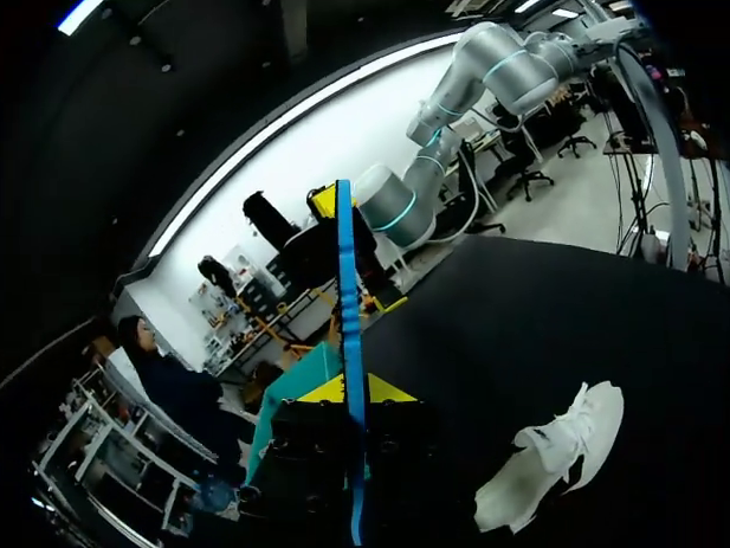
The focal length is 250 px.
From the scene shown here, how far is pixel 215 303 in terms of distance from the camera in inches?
119.98

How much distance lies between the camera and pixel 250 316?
2636 mm

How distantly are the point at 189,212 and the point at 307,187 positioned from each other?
1.561 m

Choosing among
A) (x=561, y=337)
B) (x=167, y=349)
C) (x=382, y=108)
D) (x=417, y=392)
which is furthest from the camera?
(x=382, y=108)

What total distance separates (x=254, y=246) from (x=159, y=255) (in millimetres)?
1617

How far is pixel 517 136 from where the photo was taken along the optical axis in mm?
2173

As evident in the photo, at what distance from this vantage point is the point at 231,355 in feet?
9.302

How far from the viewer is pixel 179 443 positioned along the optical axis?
165.8 cm

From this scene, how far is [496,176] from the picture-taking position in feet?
10.680

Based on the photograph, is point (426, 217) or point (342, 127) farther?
point (342, 127)

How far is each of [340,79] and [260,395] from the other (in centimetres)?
421.0

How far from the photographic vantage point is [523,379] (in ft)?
1.192

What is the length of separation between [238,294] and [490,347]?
274.6 cm

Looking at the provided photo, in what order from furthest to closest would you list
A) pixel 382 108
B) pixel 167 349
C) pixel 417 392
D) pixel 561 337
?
pixel 382 108 > pixel 167 349 > pixel 417 392 > pixel 561 337

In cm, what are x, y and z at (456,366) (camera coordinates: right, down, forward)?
(20.8, 20.9, 51.6)

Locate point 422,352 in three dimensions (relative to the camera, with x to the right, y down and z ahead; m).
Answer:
(0.156, 0.209, 0.637)

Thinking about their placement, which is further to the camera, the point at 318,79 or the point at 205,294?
the point at 205,294

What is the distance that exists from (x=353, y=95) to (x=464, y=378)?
365.9 cm

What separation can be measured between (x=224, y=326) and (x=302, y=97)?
318.3 centimetres

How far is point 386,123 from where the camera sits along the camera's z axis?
3010 millimetres

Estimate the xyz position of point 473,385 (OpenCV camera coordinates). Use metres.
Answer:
(0.223, 0.225, 0.439)

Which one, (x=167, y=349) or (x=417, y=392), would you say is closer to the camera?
(x=417, y=392)

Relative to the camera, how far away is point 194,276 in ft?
9.703
